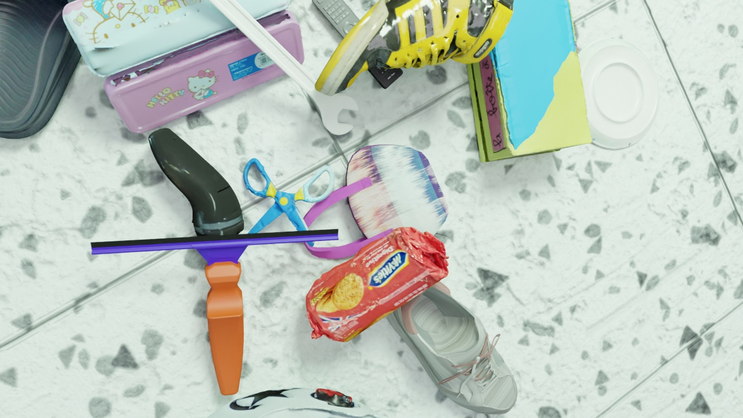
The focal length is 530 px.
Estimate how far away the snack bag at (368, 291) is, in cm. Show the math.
Edges: (311, 334), (444, 247)
Actual size across the line of sight ≈ 17.9 cm
Size in the image = √((444 - 311)² + (334 - 247)²) = 159 px
Distance = focal length × actual size / size in the image = 530 × 17.9 / 159 = 59.7 cm
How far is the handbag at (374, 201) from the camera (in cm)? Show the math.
Edges: (304, 215), (447, 215)
Actual size across the line of sight ≈ 16.9 cm
Size in the image = 447 - 304 = 143 px
Distance = focal length × actual size / size in the image = 530 × 16.9 / 143 = 62.6 cm
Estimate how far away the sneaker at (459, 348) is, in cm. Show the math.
Edges: (419, 295), (506, 412)
Actual size across the line of sight ≈ 17.8 cm
Size in the image = √((506 - 419)² + (412 - 295)²) = 146 px
Distance = focal length × actual size / size in the image = 530 × 17.8 / 146 = 64.6 cm
